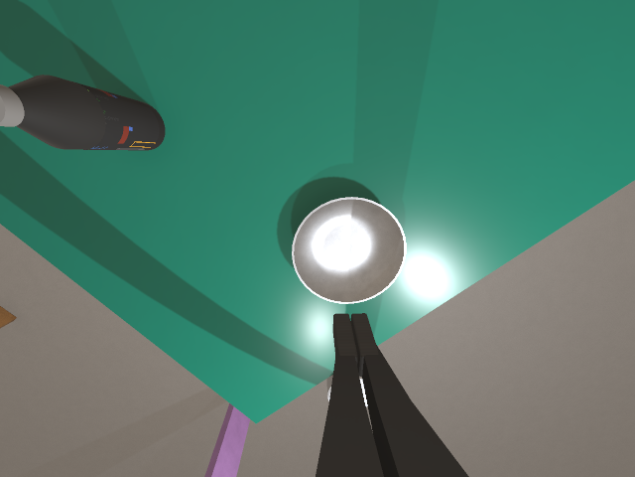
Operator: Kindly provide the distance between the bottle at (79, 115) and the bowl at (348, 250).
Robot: 0.35 m.
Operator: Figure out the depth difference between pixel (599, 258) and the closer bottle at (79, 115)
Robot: 1.18 m.
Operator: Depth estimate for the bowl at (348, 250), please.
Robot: 0.42 m.
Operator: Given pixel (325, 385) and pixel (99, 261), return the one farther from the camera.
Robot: Pixel (325, 385).
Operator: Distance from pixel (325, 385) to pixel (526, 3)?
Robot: 1.87 m.
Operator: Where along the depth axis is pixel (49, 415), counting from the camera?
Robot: 1.74 m.
